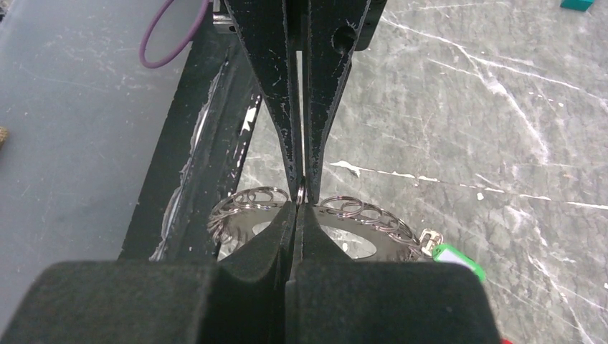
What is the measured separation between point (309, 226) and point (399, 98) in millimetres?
282

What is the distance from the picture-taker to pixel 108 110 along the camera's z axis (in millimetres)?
425

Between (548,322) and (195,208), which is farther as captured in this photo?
(195,208)

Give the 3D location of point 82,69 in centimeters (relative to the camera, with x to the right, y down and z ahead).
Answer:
(-33.8, -15.1, 45.7)

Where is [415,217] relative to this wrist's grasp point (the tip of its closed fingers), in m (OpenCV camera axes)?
(0.112, 0.029, 0.164)

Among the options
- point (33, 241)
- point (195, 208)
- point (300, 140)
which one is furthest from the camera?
point (33, 241)

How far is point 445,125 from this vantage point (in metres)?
0.333

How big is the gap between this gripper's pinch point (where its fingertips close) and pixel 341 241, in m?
0.184

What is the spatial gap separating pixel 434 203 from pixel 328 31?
0.838 ft

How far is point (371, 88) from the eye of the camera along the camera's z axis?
362 millimetres

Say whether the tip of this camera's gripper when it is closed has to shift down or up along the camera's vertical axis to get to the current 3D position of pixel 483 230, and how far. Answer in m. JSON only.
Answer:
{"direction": "down", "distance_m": 0.039}

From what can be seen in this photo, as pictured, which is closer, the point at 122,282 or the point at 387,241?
the point at 122,282

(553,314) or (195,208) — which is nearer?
(553,314)

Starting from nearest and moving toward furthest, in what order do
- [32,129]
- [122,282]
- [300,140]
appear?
[122,282], [300,140], [32,129]

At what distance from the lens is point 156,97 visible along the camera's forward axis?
0.413m

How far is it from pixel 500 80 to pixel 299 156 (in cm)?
30.4

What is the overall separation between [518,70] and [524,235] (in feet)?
0.580

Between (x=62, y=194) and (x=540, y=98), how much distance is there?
581mm

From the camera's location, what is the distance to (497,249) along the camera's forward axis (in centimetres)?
29.1

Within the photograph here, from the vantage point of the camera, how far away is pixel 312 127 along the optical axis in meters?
0.124

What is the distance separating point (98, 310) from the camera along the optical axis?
30 millimetres

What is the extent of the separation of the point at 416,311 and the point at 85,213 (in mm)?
461

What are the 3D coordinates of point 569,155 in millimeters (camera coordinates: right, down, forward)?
(254, -15, 301)

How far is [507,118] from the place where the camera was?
1.057ft

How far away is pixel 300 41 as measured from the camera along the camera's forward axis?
0.109m

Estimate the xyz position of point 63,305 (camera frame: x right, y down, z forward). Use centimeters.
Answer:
(-2.4, 1.3, 3.0)

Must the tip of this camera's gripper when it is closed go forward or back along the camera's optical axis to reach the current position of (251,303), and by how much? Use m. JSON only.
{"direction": "back", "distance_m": 0.102}
